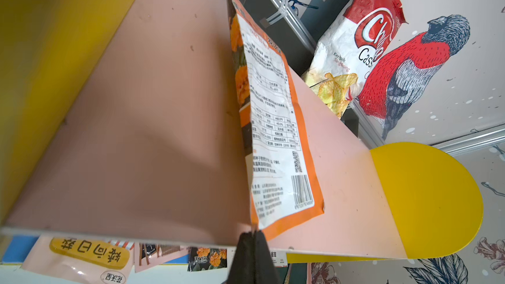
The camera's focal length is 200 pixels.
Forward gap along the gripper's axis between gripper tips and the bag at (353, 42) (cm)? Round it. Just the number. 26
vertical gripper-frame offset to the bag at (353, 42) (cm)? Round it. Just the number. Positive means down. -6
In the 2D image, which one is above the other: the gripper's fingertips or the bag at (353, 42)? the bag at (353, 42)
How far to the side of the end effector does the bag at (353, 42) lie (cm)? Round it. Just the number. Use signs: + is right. 16
